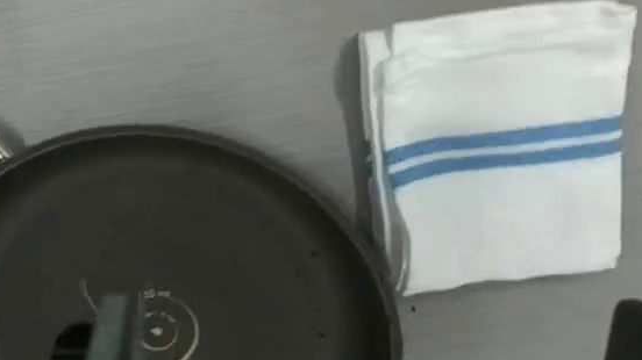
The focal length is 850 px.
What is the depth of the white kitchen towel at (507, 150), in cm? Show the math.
True size ≈ 16.7 cm
Edges: (494, 10), (520, 278)
Size in the image = sqrt((520 - 494)^2 + (278 - 10)^2) = 269 px
Depth = focal length * true size / size in the image = 850 * 16.7 / 269 = 52.8 cm
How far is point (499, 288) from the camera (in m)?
0.566
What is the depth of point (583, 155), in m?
0.507
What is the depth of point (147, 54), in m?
0.517
